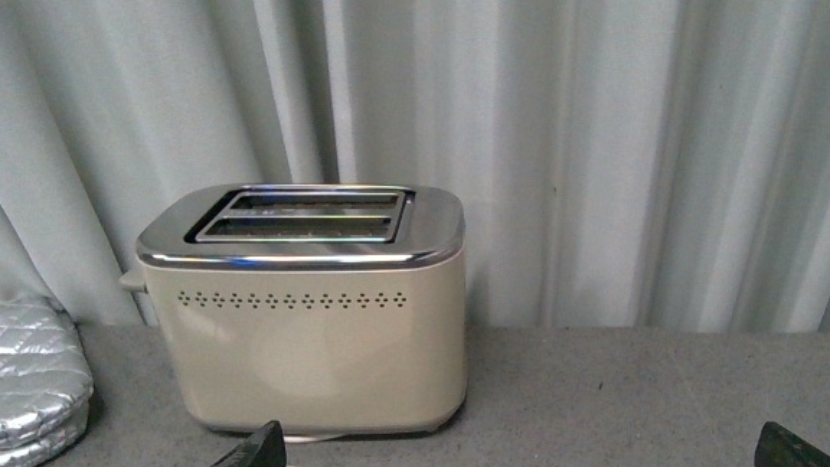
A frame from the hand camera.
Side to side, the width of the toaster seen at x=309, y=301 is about 237 mm.
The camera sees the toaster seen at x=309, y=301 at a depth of 420 mm.
